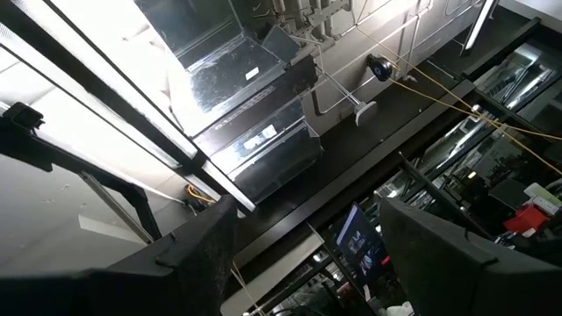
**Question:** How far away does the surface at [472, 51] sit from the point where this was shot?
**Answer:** Roughly 362.7 centimetres

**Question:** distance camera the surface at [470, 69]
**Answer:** Roughly 352.2 centimetres

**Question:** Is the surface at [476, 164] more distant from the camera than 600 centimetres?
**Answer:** No

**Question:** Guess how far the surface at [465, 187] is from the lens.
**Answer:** Roughly 361.7 centimetres

